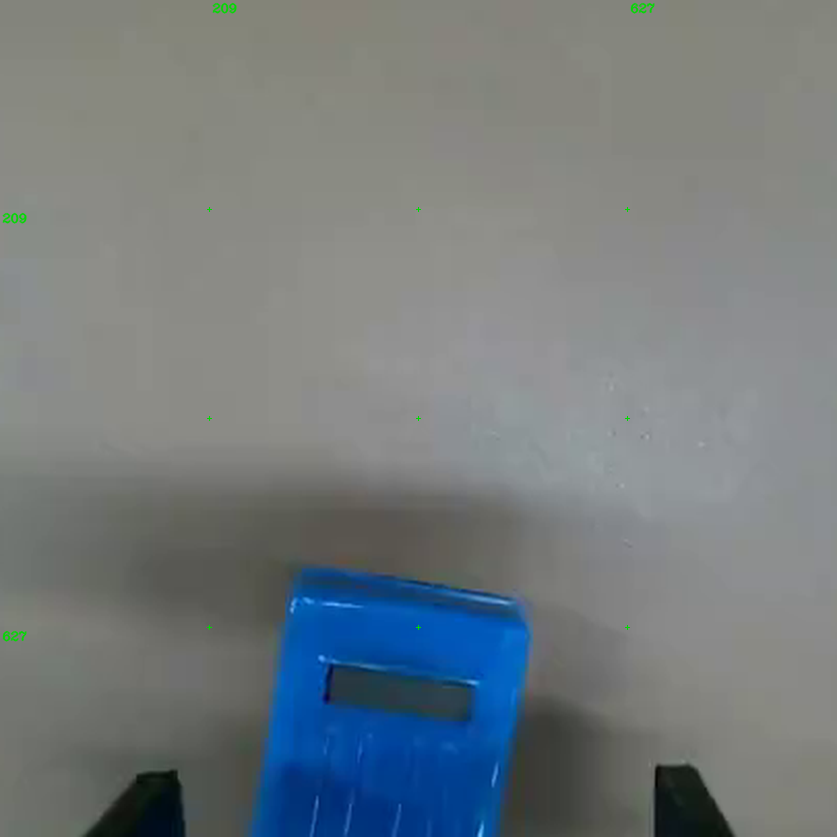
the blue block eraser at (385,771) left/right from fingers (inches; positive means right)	-0.4
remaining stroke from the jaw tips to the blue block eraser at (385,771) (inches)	0.4
